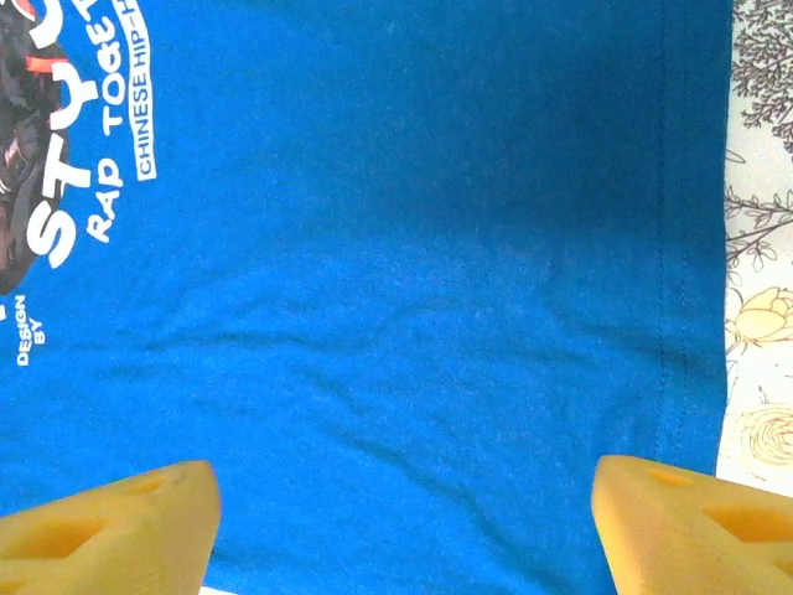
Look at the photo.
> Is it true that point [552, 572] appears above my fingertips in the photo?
No.
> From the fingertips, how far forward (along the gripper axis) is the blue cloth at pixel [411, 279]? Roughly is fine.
Around 4 inches.
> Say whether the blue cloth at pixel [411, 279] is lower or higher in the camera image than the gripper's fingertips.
Higher.
